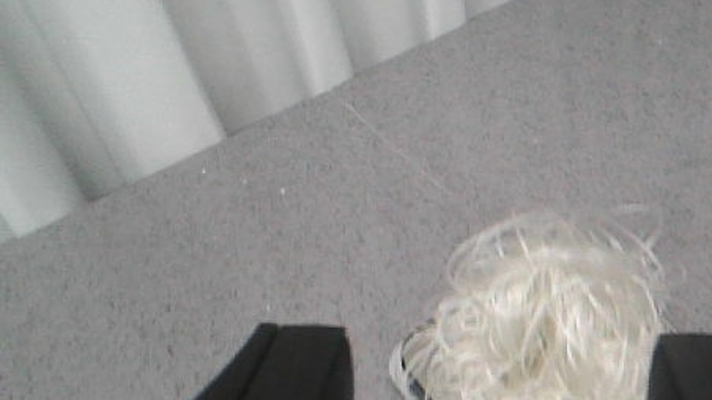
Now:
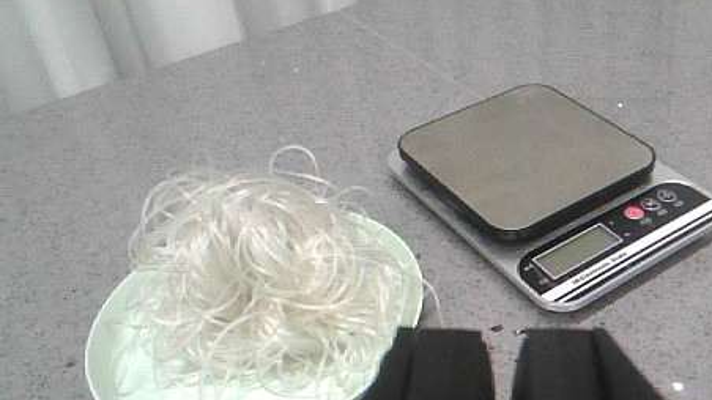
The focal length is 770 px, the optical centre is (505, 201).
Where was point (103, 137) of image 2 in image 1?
[62, 305]
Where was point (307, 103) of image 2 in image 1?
[296, 246]
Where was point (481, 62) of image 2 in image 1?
[496, 176]
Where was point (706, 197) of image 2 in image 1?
out of view
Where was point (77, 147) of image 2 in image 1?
[34, 321]
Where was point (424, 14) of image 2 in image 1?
[429, 96]
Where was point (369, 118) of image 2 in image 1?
[367, 272]
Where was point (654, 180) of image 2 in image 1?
out of view
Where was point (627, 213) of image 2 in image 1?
out of view
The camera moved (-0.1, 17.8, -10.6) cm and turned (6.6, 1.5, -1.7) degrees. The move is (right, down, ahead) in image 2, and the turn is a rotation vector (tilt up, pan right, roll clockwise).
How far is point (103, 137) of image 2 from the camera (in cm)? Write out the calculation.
Same point in image 1: (62, 305)
Lens distortion: small
With the camera's turn undone = (62, 305) rotated by (-6.6, -1.5, 1.7) degrees = (20, 385)
Disparity in y = 385 - 137 = 248 px
Pixels from centre = 385 - 201 = 184 px
Depth = (focal length · move down - pixels from centre · move ahead) / disparity = (770 · 17.8 - 184 · (-10.6)) / 248 = (13706 - (-1950.4)) / 248 = 15656.4 / 248 = 63.1 cm
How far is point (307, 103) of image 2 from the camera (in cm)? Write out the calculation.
Same point in image 1: (296, 246)
Lens distortion: small
With the camera's turn undone = (296, 246) rotated by (-6.6, -1.5, 1.7) degrees = (269, 330)
Disparity in y = 330 - 103 = 227 px
Pixels from centre = 330 - 201 = 129 px
Depth = (focal length · move down - pixels from centre · move ahead) / disparity = (770 · 17.8 - 129 · (-10.6)) / 227 = (13706 - (-1367.4)) / 227 = 15073.4 / 227 = 66.4 cm
